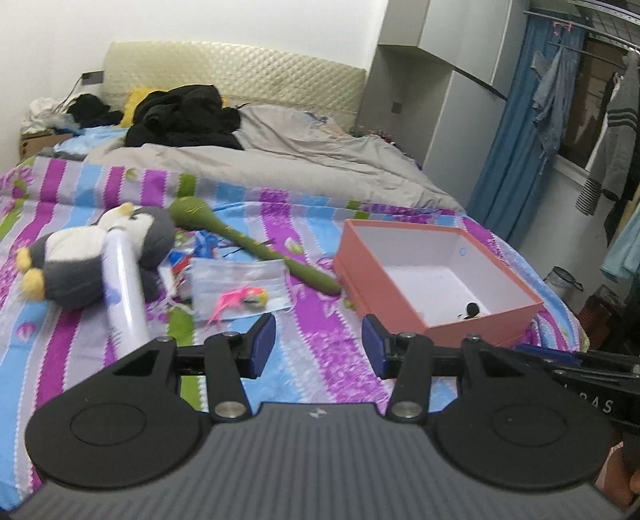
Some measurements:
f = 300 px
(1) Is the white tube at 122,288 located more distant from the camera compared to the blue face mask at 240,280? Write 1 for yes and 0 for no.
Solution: 0
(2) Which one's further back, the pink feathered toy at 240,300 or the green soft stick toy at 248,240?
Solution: green soft stick toy
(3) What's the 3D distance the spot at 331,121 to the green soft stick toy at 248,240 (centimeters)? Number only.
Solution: 106.2
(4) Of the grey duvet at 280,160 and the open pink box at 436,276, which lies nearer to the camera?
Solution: open pink box
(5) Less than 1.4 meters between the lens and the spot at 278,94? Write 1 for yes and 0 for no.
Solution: 0
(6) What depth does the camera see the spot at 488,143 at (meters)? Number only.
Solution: 2.199
